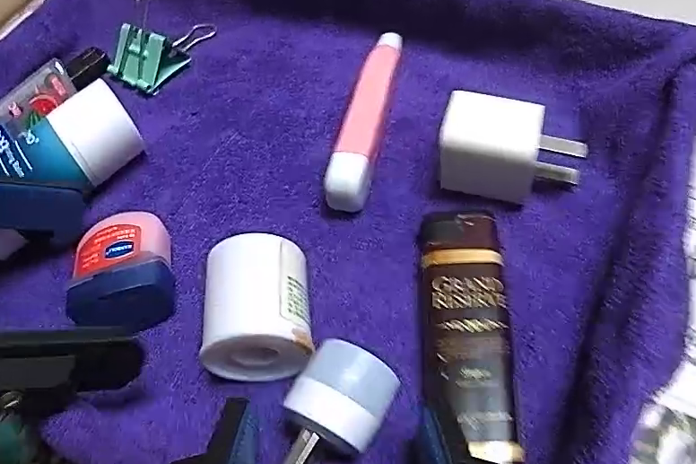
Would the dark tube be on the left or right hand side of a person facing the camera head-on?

Left.

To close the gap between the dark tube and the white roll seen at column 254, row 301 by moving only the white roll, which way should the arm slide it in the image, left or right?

Right.

